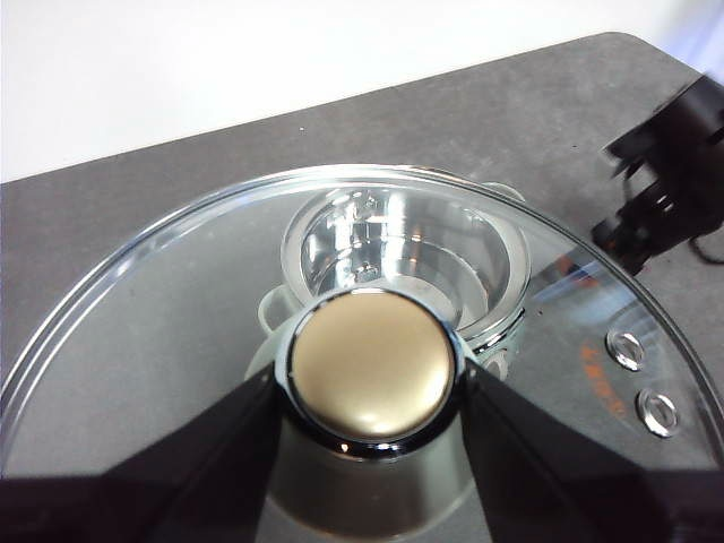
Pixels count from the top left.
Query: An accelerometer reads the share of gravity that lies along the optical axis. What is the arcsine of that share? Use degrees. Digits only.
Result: 50
